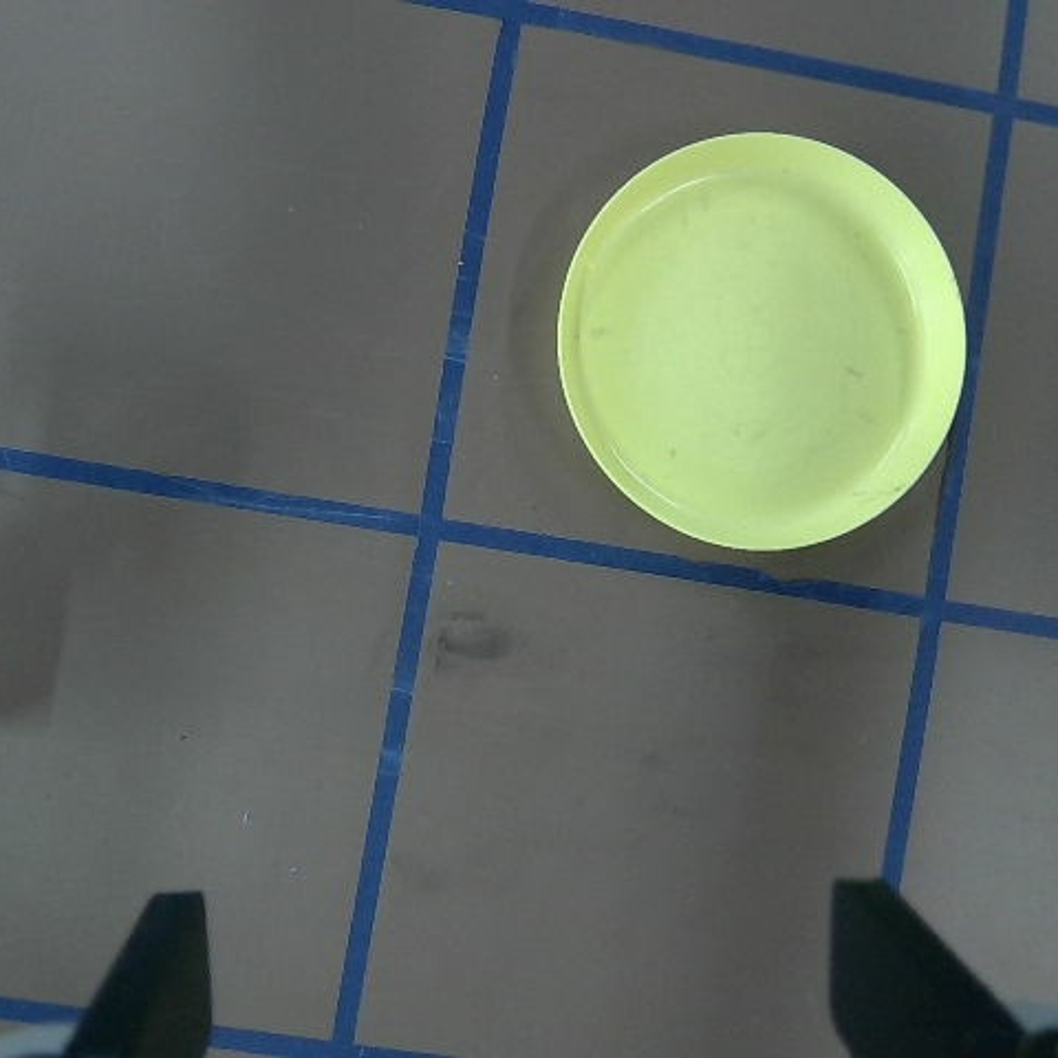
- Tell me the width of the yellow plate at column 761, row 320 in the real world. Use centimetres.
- 18.4 cm
